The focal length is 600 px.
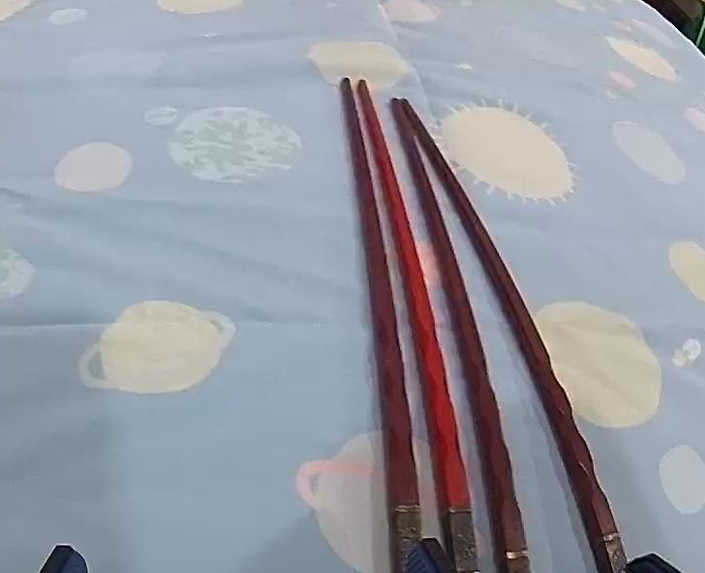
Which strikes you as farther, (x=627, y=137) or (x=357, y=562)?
(x=627, y=137)

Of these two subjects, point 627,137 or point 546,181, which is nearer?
point 546,181

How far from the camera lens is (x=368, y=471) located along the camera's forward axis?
0.156m

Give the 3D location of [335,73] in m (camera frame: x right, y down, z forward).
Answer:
(-0.005, -0.105, 0.280)

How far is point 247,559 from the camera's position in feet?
0.440

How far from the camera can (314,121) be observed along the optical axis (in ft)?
0.822

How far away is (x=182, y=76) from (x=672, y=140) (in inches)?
10.87

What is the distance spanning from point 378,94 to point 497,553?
207 mm

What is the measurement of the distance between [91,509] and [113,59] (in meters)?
0.222

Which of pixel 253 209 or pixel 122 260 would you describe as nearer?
pixel 122 260

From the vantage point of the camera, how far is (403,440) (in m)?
0.162

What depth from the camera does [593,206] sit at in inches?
9.97

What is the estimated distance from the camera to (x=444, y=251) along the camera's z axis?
21.2cm

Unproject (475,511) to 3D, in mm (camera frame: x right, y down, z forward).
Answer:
(35, 60, 154)

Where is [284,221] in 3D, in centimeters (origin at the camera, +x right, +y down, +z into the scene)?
(-2.4, -2.3, 20.9)

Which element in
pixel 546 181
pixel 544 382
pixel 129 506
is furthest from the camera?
pixel 546 181

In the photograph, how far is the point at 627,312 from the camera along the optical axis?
0.217 m

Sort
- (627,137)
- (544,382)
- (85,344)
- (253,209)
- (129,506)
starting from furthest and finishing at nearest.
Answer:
(627,137) → (253,209) → (544,382) → (85,344) → (129,506)

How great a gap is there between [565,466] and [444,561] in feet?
0.261

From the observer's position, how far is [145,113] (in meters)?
0.237

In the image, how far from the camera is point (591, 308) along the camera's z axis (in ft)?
0.699

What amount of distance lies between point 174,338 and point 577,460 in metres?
0.128

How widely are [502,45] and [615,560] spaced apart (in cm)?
29.5
